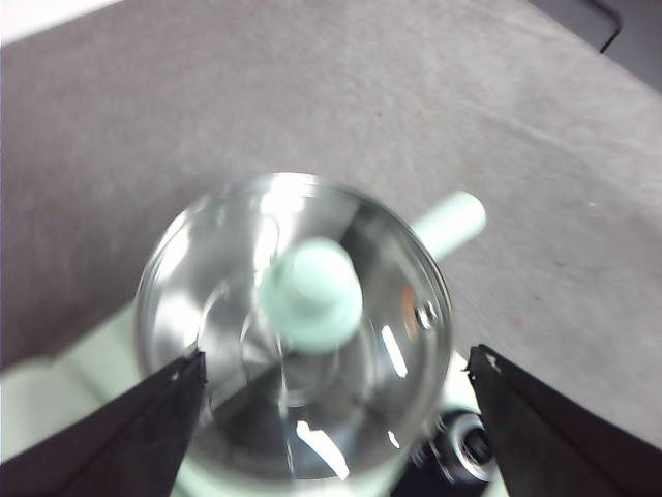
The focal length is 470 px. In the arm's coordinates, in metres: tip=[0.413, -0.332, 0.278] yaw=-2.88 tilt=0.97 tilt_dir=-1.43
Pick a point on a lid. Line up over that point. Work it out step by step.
Lid: at (311, 299)
Spot straight below the gripper: (303, 451)
Error right in the picture ≈ -0.003 m
Error up in the picture ≈ 0.051 m
Picture right, in the arm's axes = (cos(yaw), sin(yaw)) = (cos(-2.88), sin(-2.88)) = (-0.966, -0.259)
Picture up, in the arm's axes = (-sin(yaw), cos(yaw)) = (0.259, -0.966)
Move = error right × picture right + error up × picture up = -0.003 × (-0.966, -0.259) + 0.051 × (0.259, -0.966) = (0.016, -0.048) m
New position = tip + move = (0.413, -0.332) + (0.016, -0.048) = (0.429, -0.380) m
Distance to move = √(0.016² + (-0.048)²) = 0.051 m
Lined up before the move (within 0.02 m)? 0.051 ≥ 0.02, so no
